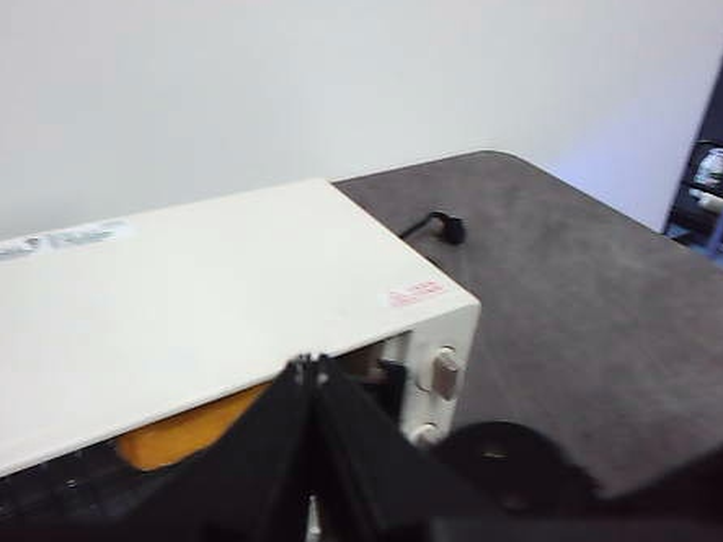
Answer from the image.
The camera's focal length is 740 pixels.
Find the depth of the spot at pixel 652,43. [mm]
About 1274 millimeters from the camera.
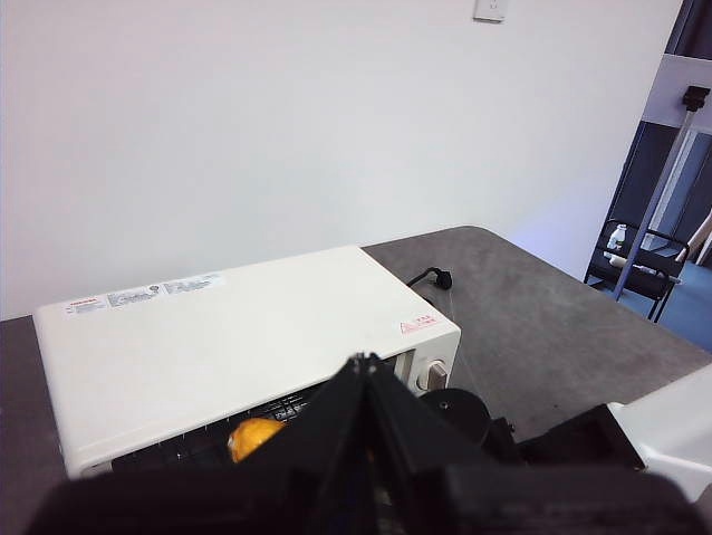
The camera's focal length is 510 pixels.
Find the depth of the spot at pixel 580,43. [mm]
About 1077 millimeters from the camera.
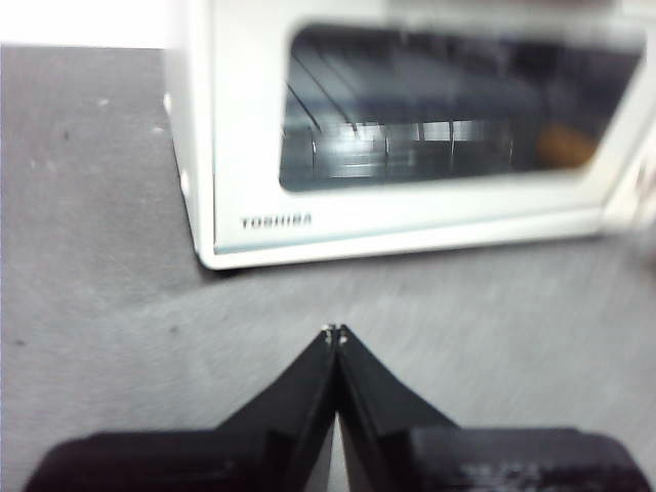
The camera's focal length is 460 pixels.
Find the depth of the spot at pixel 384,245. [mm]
About 292 millimeters from the camera.
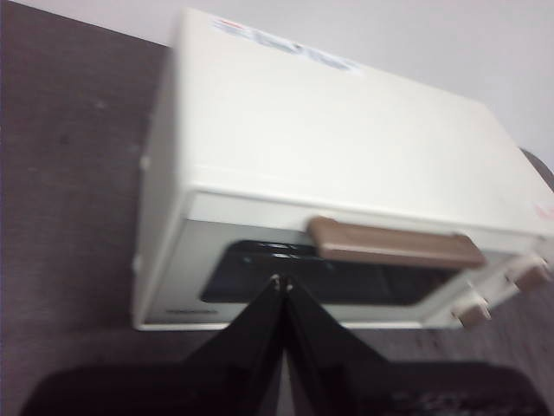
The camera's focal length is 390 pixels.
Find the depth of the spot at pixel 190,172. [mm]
About 213 millimeters from the camera.
